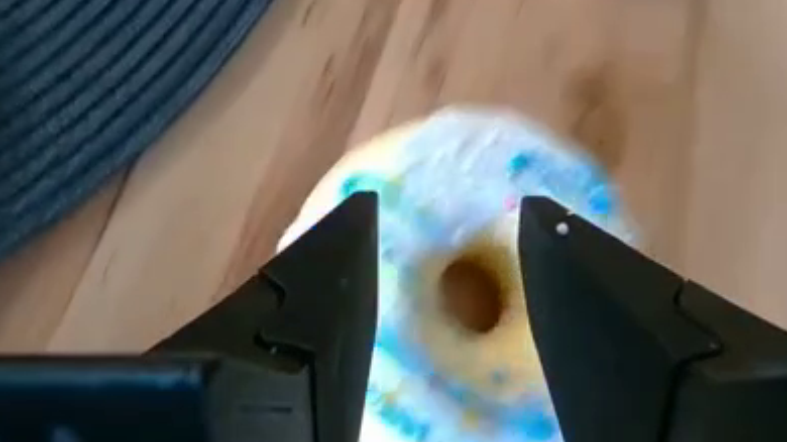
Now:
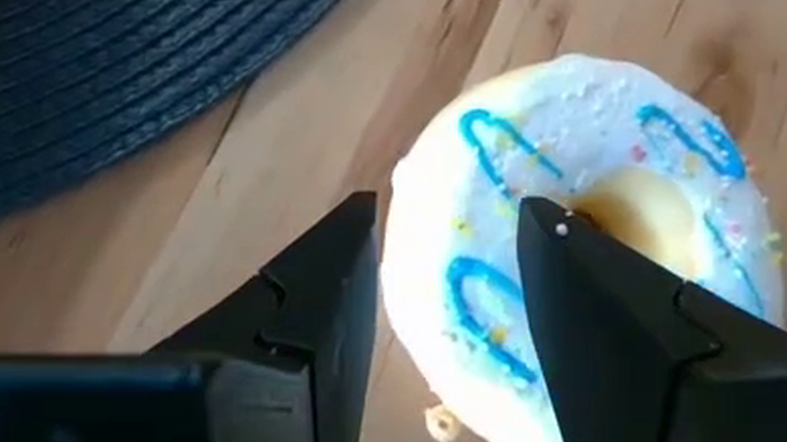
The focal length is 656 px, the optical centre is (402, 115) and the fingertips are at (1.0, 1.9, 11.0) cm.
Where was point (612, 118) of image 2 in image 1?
[484, 172]
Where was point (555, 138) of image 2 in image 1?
[431, 198]
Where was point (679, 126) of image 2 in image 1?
[548, 172]
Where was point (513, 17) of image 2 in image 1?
[394, 70]
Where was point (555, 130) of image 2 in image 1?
[431, 190]
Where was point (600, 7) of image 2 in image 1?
[478, 52]
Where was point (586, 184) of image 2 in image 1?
[461, 240]
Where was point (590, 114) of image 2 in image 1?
[462, 171]
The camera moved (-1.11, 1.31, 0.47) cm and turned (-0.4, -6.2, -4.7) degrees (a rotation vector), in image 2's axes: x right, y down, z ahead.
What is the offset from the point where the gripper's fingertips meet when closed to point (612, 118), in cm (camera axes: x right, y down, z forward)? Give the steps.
Same point in image 1: (484, 172)
Lens distortion: small
Without the rotation = (484, 172) rotated by (0.4, 6.2, 4.7) degrees = (552, 178)
Disparity in x = 552 - 612 = -60 px
Pixels from centre = 552 - 402 = 150 px
Depth = (focal length * move right - pixels from centre * move ahead) / disparity = (656 * (-1.11) - 150 * 0.47) / (-60) = (-728.16 - 70.5) / (-60) = -798.66 / (-60) = 13.3 cm
Right of the camera = (x - centre x) * depth / focal length = (612 - 402) * 13.3 / 656 = 4.3 cm
Down from the camera = (y - centre y) * depth / focal length = (118 - 115) * 13.3 / 656 = 0.1 cm
Offset = (right, down, depth) - fingertips = (4.3, 0.1, 13.3) - (1.0, 1.9, 11.0) = (3.3, -1.8, 2.3) cm
Between the fingers? no
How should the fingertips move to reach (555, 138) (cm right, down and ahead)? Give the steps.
Same point in image 1: (431, 198)
Lens distortion: small
Without the rotation = (431, 198) rotated by (0.4, 6.2, 4.7) degrees = (496, 199)
Disparity in y = 199 - 138 = 61 px
Pixels from centre = 199 - 115 = 84 px
Depth = (focal length * move down - pixels from centre * move ahead) / disparity = (656 * 1.31 - 84 * 0.47) / 61 = (859.36 - 39.48) / 61 = 819.88 / 61 = 13.4 cm
Right of the camera = (x - centre x) * depth / focal length = (555 - 402) * 13.4 / 656 = 3.1 cm
Down from the camera = (y - centre y) * depth / focal length = (138 - 115) * 13.4 / 656 = 0.5 cm
Offset = (right, down, depth) - fingertips = (3.1, 0.5, 13.4) - (1.0, 1.9, 11.0) = (2.1, -1.4, 2.4) cm
Between the fingers? no
